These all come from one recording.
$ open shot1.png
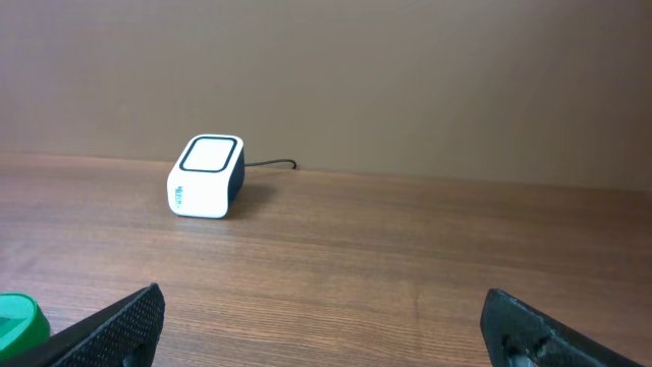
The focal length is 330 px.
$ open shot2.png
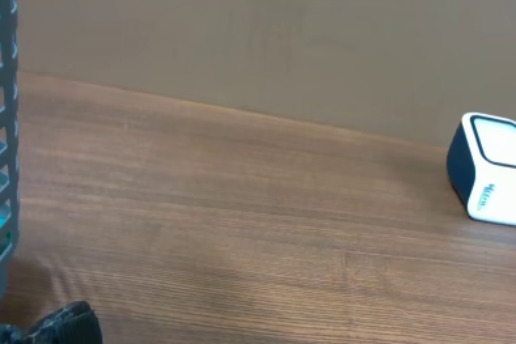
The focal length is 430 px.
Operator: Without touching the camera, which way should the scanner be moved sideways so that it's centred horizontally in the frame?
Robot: left
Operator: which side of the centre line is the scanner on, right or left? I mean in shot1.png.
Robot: left
